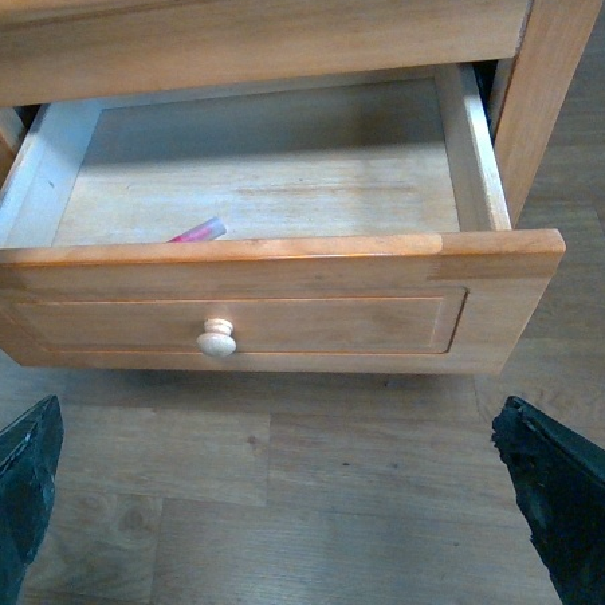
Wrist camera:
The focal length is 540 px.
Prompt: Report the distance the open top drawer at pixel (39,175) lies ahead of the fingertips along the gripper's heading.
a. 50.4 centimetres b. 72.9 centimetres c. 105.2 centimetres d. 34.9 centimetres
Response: d

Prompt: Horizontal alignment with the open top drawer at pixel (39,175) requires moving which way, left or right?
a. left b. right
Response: a

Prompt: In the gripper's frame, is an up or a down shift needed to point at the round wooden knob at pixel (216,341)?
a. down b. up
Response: a

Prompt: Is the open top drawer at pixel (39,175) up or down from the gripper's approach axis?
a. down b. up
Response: a

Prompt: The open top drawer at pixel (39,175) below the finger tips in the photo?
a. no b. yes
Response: a

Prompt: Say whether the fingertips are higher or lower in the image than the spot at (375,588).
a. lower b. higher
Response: b

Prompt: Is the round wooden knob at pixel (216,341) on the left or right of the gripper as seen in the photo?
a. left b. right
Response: a

